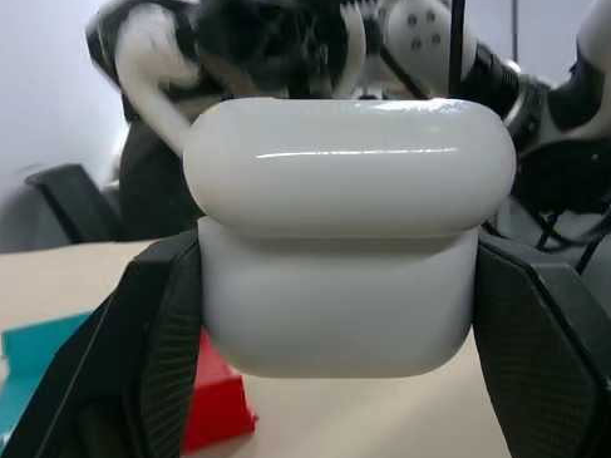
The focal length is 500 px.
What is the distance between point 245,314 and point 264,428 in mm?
243

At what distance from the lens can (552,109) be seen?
12.26 inches

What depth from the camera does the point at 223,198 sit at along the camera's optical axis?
3.06 inches

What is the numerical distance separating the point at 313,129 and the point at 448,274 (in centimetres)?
3.4

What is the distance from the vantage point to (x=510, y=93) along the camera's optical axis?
0.305m

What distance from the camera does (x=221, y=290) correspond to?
0.284 feet

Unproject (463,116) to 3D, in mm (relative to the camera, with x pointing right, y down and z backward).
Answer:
(26, -19, -81)

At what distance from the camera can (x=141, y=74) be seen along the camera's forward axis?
15.8 cm

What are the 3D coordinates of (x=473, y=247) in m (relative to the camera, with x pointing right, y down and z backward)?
(0.030, 0.003, -0.088)

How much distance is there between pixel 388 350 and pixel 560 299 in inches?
1.16

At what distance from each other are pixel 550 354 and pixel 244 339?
0.048m

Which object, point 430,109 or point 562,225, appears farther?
point 562,225

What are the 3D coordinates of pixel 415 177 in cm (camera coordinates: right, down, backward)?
(1.7, -0.8, -7.6)

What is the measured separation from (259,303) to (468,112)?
48 mm

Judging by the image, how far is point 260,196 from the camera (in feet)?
0.251

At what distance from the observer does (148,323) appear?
2.66 inches

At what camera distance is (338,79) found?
0.177 m

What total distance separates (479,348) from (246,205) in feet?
0.168

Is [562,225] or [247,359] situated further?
[562,225]

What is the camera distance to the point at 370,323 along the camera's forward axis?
85 mm

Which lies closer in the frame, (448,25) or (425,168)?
(425,168)
